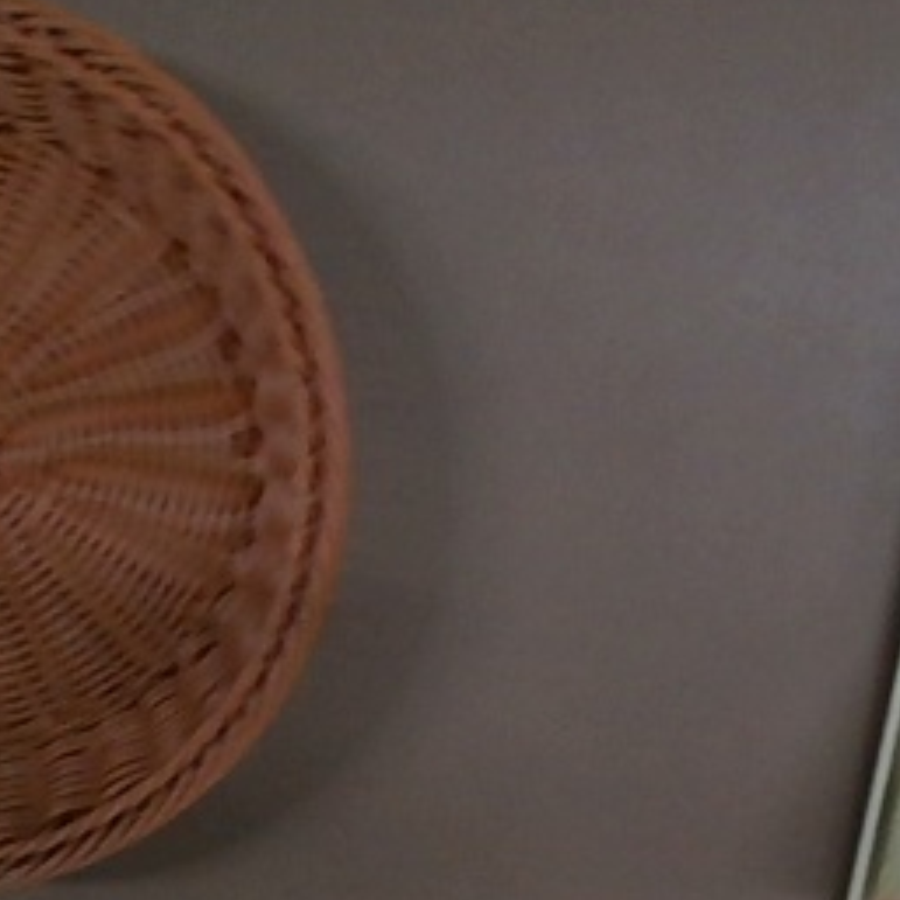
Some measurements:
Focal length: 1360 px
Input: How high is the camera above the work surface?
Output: 48.7 centimetres
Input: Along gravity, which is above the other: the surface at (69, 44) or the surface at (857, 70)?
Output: the surface at (69, 44)
